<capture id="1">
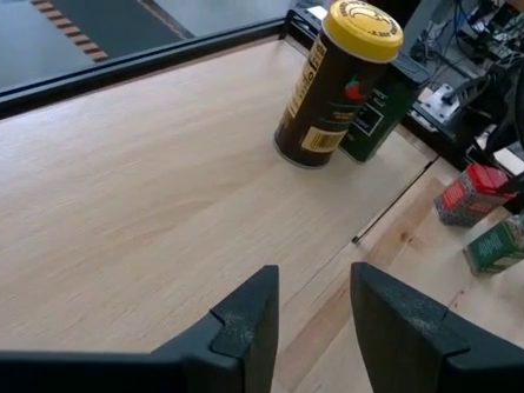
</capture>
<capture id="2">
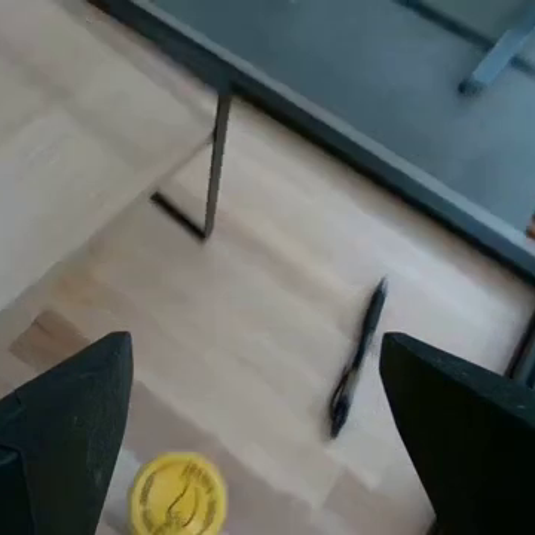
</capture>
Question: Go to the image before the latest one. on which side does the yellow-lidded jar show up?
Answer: right

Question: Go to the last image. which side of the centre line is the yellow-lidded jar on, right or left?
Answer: left

